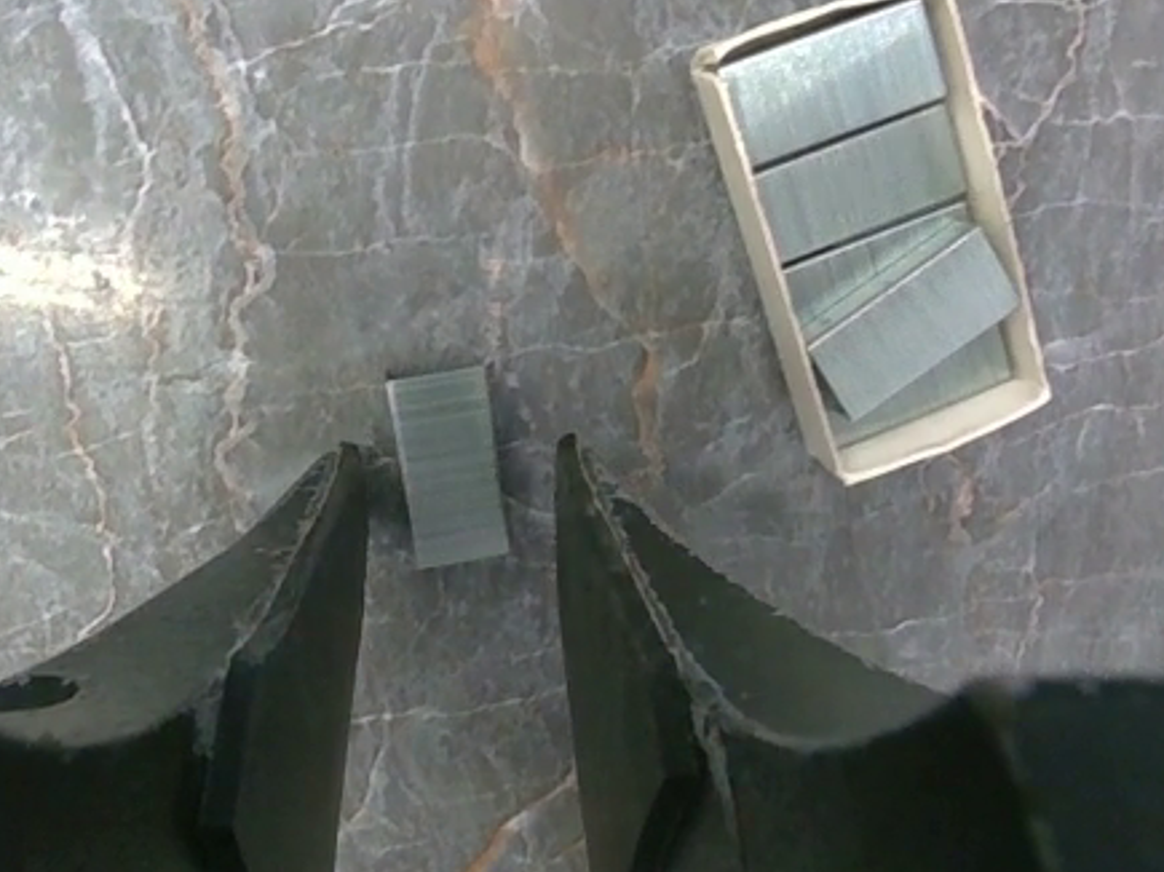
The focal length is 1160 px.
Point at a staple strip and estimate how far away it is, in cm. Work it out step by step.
Location: (448, 466)
Edges: (434, 374), (466, 564)
Span in pixels = √((466 - 434)² + (564 - 374)²) = 193 px
Physical span ≈ 2.7 cm
Depth = focal length · physical span / span in pixels = 1160 · 2.7 / 193 = 16.2 cm
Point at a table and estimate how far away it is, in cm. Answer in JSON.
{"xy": [145, 97], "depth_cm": 13.9}
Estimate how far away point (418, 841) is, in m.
0.168
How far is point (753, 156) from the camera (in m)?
0.137
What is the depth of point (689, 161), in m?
0.149
